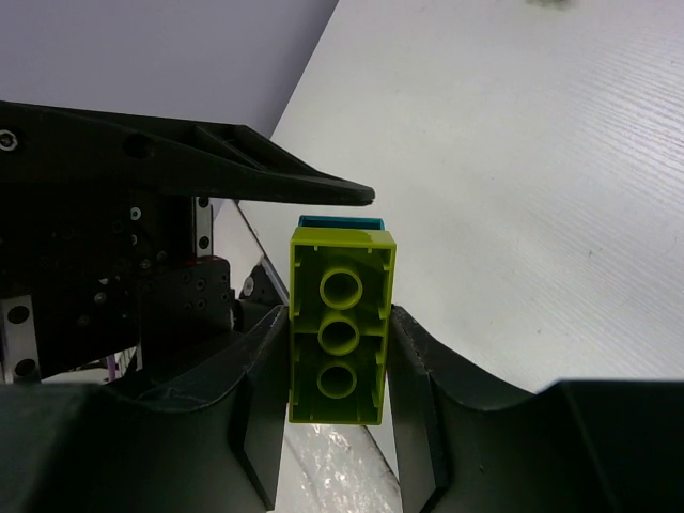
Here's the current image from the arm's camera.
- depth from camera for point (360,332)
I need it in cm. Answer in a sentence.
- The photo places point (360,332) at a depth of 13.1 cm.
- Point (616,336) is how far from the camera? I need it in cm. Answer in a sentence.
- The distance from the camera to point (616,336) is 28.0 cm.
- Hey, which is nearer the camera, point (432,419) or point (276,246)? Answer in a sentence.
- Weighing point (432,419) against point (276,246) for camera distance, the nearer is point (432,419).
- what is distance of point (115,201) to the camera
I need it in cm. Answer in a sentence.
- Seen from the camera, point (115,201) lies at a depth of 15.6 cm.
